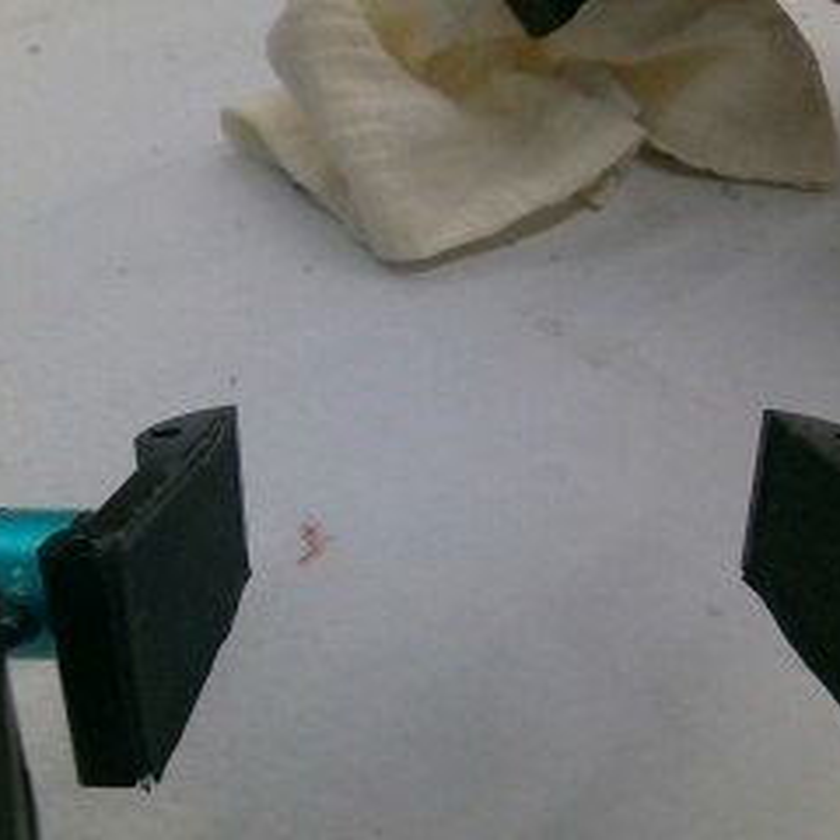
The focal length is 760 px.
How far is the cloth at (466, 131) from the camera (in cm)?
26.0
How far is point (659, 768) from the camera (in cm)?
14.1
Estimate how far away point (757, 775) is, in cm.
14.1
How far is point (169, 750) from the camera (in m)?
0.077
